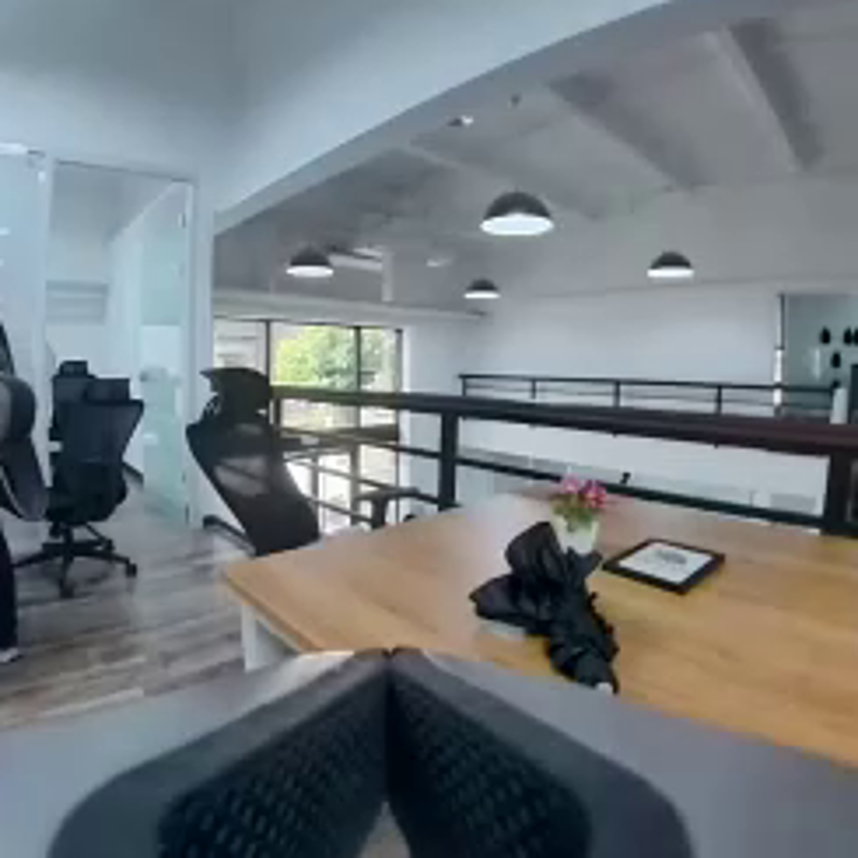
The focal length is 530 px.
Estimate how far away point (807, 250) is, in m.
4.776
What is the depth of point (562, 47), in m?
1.478
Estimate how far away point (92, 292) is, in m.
3.417
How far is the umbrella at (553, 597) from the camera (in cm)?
65.1
